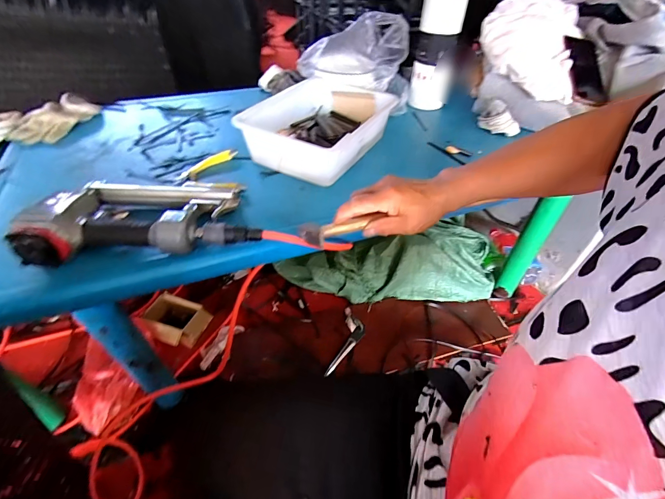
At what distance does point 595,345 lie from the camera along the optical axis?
0.584 ft

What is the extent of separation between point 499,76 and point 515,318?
0.64 meters

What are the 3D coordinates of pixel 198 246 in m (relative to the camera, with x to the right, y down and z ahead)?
(-0.176, -0.004, 0.446)

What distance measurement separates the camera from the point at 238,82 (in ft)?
7.58

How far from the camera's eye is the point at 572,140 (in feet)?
1.11

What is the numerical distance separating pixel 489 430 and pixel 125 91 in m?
1.59

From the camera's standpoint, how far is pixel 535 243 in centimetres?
95.4

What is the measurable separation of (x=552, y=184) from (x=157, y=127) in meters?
0.73

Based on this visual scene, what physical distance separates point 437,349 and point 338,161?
59.7 centimetres

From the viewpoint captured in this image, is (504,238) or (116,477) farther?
(504,238)

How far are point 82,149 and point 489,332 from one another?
3.428ft

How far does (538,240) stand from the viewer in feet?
3.09

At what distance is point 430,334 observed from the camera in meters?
0.92

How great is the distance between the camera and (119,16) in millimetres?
1235

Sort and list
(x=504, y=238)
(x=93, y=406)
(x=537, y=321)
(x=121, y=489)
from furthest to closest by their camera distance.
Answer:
1. (x=504, y=238)
2. (x=93, y=406)
3. (x=121, y=489)
4. (x=537, y=321)

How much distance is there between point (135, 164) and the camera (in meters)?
0.60

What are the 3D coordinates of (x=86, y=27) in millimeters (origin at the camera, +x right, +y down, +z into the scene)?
(-854, -772, 1187)

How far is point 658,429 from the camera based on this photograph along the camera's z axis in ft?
0.47

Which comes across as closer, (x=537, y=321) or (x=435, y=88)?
(x=537, y=321)

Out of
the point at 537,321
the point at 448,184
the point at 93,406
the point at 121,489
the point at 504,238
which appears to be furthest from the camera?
the point at 504,238

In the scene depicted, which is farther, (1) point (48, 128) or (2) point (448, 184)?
(1) point (48, 128)

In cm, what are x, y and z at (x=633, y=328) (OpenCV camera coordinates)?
(14.9, 3.9, 16.9)

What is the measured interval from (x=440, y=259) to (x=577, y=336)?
0.79 meters
